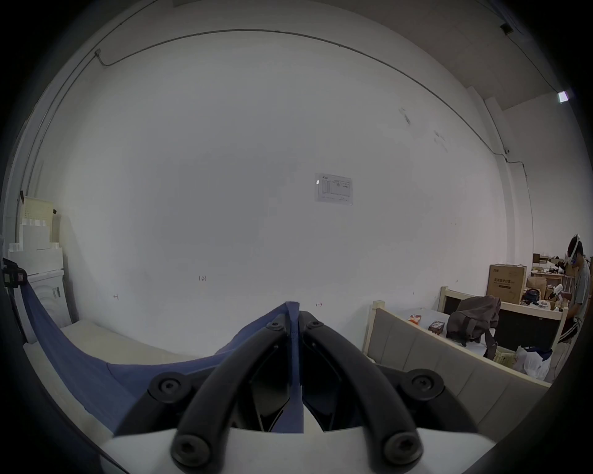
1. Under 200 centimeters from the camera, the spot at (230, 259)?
yes
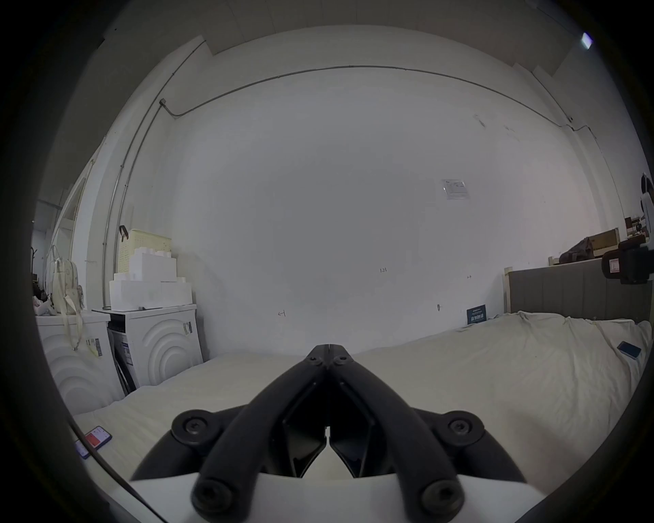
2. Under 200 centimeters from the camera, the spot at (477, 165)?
yes
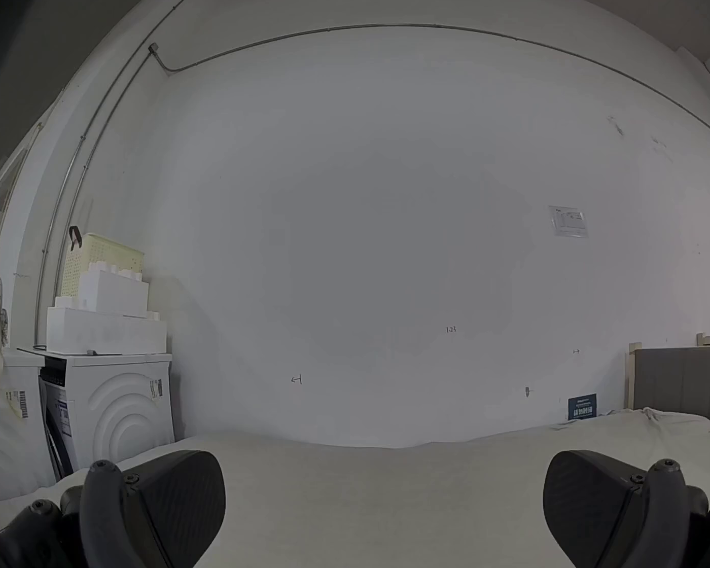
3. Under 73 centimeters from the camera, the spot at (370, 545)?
yes
